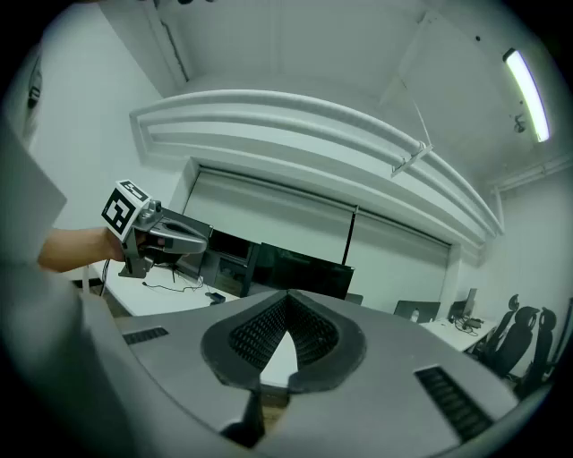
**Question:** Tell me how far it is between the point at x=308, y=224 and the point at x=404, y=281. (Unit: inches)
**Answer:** 51.7 inches

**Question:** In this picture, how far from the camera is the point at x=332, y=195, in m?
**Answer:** Roughly 1.238 metres.

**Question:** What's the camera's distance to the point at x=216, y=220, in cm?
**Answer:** The camera is 129.1 centimetres from the point at x=216, y=220.

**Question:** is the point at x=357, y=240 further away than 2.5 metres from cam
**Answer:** nope

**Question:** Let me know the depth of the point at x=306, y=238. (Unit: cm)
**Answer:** The point at x=306, y=238 sits about 127.6 centimetres away.

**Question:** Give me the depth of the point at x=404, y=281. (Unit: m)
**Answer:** 1.201 metres from the camera.

